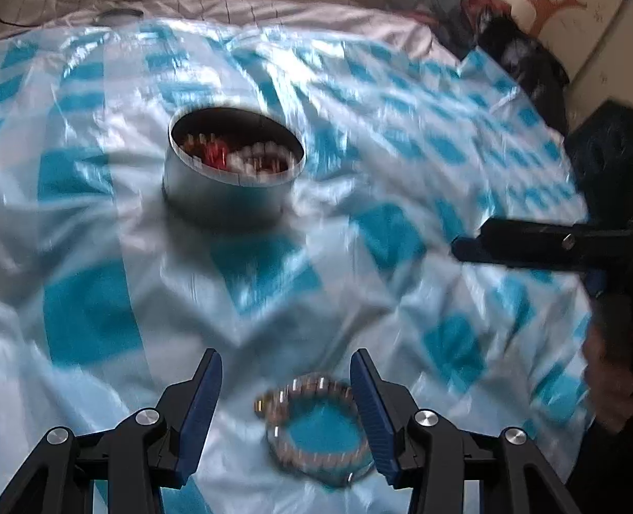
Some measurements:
[INFO] depth to the surface at (285, 90): 34 centimeters
[INFO] the surface at (157, 363) camera range: 14 centimeters
[INFO] farther object (the surface at (362, 337) | the surface at (178, 428)): The surface at (362, 337)
[INFO] 3D dist the surface at (506, 61) to the surface at (178, 428): 115 centimeters
